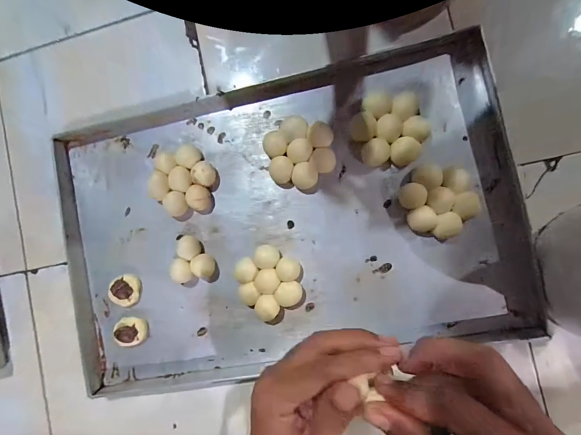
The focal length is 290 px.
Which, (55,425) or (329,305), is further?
(55,425)

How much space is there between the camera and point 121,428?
555 mm

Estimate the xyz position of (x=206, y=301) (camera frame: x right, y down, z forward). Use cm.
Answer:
(-14.0, 14.0, 48.9)

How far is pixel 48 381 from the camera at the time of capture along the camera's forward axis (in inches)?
20.71

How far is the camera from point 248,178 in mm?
487

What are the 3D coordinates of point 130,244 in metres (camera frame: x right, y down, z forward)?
(-0.279, 0.047, 0.510)

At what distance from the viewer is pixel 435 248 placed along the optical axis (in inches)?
17.01

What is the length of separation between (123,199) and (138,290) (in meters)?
0.160

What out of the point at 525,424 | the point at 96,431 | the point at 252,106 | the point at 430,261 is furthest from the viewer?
the point at 96,431

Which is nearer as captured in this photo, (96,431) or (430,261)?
(430,261)

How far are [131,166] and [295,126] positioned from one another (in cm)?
30.2

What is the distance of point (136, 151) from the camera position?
0.524 meters

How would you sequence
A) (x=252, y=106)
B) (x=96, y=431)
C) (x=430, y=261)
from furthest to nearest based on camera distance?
(x=96, y=431)
(x=252, y=106)
(x=430, y=261)

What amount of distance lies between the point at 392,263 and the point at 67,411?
628mm

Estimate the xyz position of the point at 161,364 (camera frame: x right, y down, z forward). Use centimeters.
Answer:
(-21.6, 24.7, 49.2)

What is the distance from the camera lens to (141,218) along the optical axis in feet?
1.672

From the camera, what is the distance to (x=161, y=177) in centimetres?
47.9

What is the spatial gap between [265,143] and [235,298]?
9.91 inches

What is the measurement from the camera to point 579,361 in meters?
0.411

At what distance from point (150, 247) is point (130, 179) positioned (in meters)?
0.126

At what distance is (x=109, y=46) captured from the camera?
619mm

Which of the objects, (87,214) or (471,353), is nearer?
(471,353)

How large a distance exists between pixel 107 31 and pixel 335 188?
584 mm
